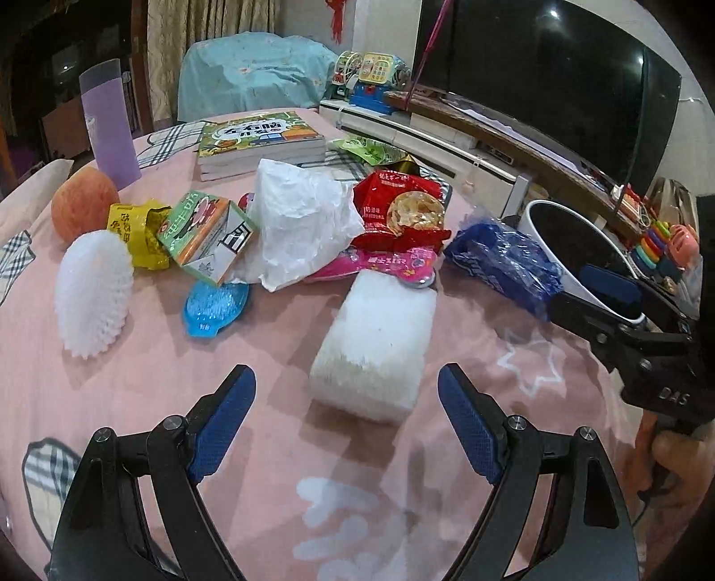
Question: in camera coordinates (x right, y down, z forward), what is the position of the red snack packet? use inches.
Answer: (1.6, -2.4, 7.5)

